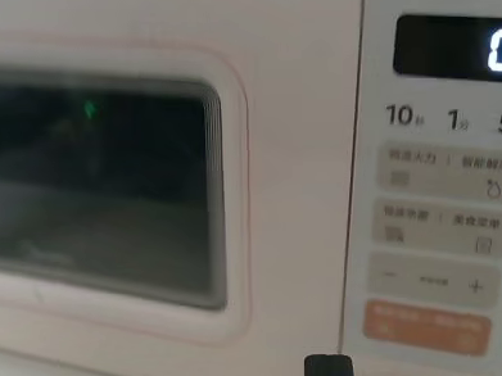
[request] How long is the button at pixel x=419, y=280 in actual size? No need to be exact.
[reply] 6 centimetres
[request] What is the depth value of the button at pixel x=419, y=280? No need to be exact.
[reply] 24 centimetres
